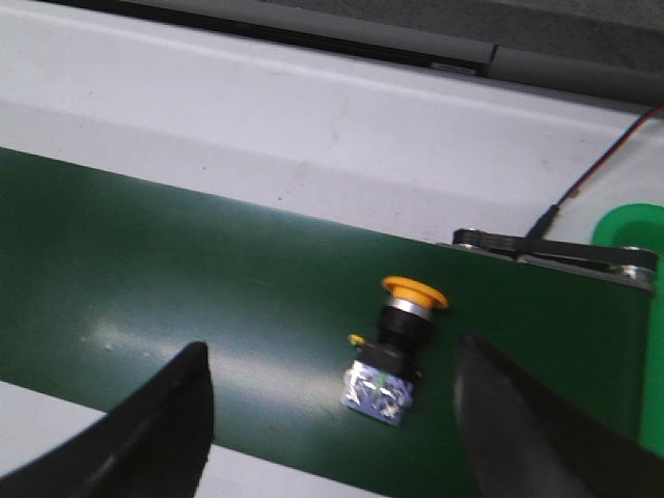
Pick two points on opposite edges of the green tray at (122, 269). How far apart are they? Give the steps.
True size ≈ 14.2 cm
Edge pixels: (281, 463), (333, 223)
Apparent size = √((333 − 281)² + (463 − 223)²) = 246 px
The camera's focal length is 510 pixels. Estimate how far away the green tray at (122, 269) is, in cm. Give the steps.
Depth = focal length × true size ÷ apparent size = 510 × 14.2 ÷ 246 = 29.4 cm
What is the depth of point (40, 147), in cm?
45.3
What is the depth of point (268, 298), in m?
0.310
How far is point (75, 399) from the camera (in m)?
0.295
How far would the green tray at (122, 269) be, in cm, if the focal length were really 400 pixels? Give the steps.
Depth = focal length × true size ÷ apparent size = 400 × 14.2 ÷ 246 = 23.1 cm
